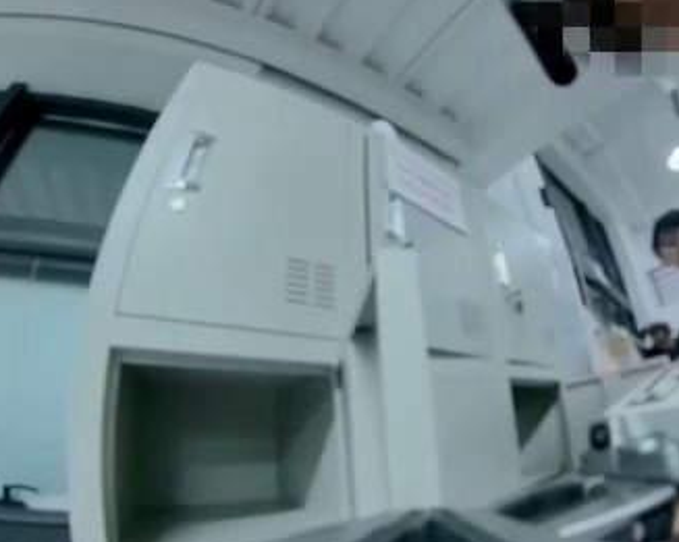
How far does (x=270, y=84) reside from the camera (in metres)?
1.304

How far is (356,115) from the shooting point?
1458 mm

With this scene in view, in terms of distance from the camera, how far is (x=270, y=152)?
0.480 meters

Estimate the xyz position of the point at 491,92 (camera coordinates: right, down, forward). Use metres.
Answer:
(0.725, -0.986, 1.503)

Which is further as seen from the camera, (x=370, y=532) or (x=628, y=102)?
(x=628, y=102)

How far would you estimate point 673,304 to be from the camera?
361.9 cm

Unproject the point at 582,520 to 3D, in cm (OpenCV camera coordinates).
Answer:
(9.5, 9.8, 7.4)

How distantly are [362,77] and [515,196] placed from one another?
1.305 metres

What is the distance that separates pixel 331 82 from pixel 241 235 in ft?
4.107

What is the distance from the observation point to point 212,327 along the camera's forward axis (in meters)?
0.327

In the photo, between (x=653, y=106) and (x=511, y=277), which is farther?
(x=653, y=106)

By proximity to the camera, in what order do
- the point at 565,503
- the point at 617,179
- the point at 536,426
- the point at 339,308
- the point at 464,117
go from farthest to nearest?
the point at 617,179 → the point at 464,117 → the point at 536,426 → the point at 339,308 → the point at 565,503

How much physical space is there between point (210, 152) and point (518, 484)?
2.253 feet

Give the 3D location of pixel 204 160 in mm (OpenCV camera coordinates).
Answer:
(-177, -146, 424)

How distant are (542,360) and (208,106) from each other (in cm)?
76.7

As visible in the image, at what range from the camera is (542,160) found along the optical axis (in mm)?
3843

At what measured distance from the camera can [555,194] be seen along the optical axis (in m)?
3.764

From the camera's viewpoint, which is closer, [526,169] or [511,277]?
[511,277]

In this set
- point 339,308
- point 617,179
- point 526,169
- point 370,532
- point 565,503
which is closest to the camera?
point 370,532

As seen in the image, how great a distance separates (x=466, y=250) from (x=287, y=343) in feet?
1.309

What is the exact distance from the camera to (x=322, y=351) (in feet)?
1.190

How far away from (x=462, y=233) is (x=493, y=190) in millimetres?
1498

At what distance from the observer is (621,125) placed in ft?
11.465
